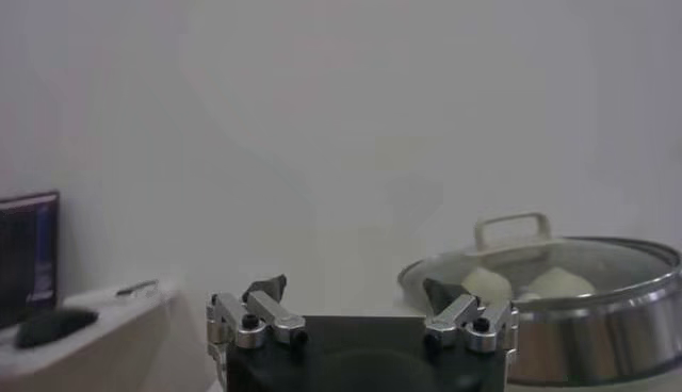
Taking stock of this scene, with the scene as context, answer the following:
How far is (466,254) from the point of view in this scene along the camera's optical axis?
54.1 cm

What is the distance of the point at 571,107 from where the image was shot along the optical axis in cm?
69.8

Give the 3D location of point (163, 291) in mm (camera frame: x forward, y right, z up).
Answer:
(713, -366, -192)

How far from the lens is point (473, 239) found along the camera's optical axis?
72.5cm

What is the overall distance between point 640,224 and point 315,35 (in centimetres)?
76.5

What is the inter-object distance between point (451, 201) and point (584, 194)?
265mm

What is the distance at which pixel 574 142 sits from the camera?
2.290ft

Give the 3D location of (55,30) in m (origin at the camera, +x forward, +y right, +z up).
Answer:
(0.773, -0.638, 0.371)

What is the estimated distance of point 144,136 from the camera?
0.76 m

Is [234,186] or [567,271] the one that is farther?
[234,186]

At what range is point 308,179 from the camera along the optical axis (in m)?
0.74

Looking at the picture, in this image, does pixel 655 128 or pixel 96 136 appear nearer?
pixel 655 128

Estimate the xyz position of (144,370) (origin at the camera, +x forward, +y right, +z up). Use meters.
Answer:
(0.752, -0.430, -0.374)

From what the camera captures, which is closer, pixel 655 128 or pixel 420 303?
pixel 420 303

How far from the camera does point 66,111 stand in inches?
30.47

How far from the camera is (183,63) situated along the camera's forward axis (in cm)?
75.9

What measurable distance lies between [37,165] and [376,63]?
0.79 meters

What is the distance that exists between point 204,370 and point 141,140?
518 mm

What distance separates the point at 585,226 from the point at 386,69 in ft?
1.69

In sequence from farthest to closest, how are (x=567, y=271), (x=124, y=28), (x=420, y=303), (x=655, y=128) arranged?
(x=124, y=28) → (x=655, y=128) → (x=567, y=271) → (x=420, y=303)

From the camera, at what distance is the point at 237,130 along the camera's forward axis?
0.75 metres

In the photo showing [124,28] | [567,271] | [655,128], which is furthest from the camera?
[124,28]

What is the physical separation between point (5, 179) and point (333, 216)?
2.435ft
